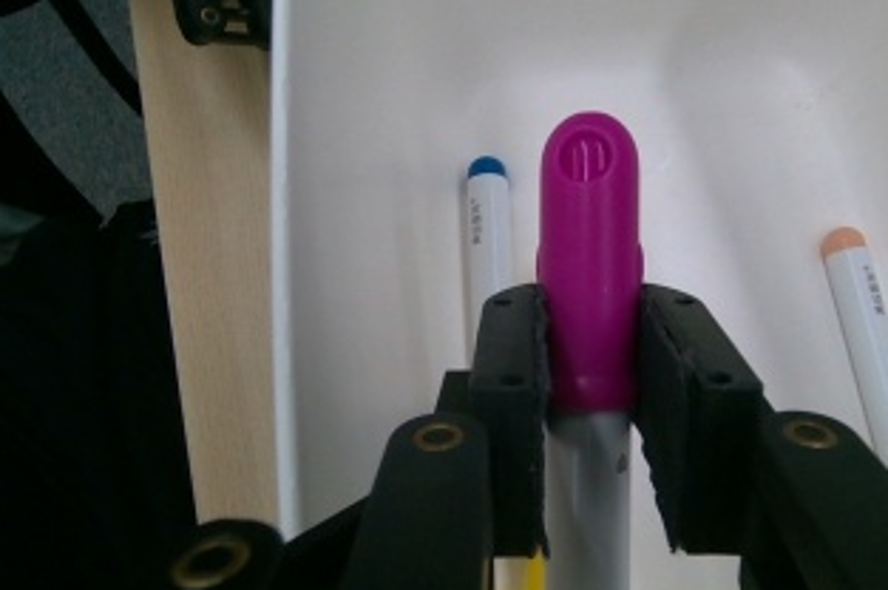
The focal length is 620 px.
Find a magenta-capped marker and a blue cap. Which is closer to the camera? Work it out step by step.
Magenta-capped marker: pixel (591, 256), depth ≈ 10.0 cm
Blue cap: pixel (486, 165), depth ≈ 22.1 cm
Compare the depths: 10.0 < 22.1
Closer to the camera: magenta-capped marker
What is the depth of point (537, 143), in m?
0.237
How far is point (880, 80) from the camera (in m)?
0.223
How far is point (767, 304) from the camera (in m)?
0.226
